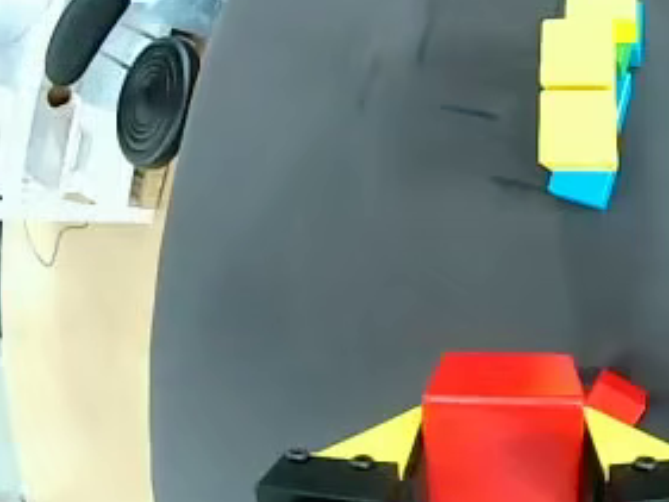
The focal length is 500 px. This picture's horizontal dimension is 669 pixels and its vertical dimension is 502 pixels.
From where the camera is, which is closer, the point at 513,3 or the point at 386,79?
the point at 513,3

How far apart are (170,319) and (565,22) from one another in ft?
1.325

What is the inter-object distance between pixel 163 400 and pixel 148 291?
1338 millimetres

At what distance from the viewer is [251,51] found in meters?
0.392

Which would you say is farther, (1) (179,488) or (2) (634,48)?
(1) (179,488)

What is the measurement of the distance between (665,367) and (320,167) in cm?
25.8

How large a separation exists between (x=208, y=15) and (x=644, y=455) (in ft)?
4.699

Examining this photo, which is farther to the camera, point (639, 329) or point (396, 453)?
point (639, 329)

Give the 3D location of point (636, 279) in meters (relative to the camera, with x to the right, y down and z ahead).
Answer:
(0.161, 0.017, 0.235)

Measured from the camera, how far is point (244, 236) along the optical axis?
1.288 feet

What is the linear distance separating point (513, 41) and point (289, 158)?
0.585ft

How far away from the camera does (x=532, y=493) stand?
0.092 metres

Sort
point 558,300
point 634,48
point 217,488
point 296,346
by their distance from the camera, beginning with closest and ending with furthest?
1. point 634,48
2. point 558,300
3. point 296,346
4. point 217,488

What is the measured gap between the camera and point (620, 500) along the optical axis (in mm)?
64

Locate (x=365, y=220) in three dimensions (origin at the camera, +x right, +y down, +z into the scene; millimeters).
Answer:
(20, -20, 330)

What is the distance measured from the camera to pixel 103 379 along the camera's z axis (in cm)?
196.7

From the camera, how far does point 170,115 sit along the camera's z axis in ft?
3.590

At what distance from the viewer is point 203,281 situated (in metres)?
0.422

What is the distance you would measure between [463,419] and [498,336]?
20.0cm

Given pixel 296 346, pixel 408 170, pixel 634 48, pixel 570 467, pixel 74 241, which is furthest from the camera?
pixel 74 241

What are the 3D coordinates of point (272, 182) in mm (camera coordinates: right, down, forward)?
(-48, -50, 375)

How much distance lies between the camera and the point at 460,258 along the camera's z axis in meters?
0.293

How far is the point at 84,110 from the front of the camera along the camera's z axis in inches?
52.44
